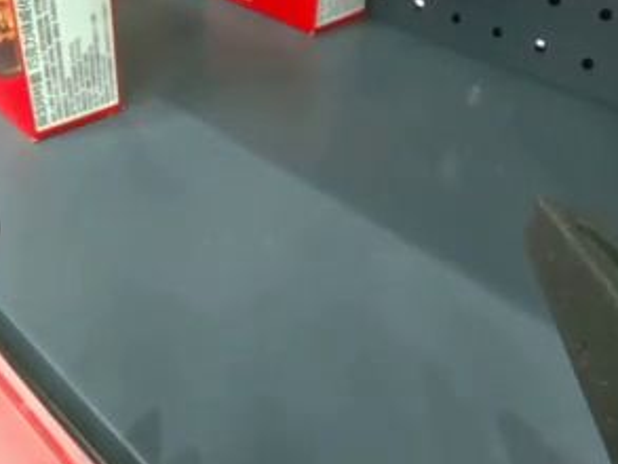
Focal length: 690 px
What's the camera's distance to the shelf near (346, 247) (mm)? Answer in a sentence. Along the camera's viewing axis, the shelf near (346, 247) is 282 mm out.
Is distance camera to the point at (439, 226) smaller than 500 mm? Yes.
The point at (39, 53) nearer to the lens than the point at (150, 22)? Yes.
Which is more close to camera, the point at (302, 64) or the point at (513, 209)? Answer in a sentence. Out of the point at (302, 64) and the point at (513, 209), closest to the camera is the point at (513, 209).
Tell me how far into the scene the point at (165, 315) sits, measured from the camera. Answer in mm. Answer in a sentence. Seen from the camera, the point at (165, 315) lies at a depth of 245 mm.
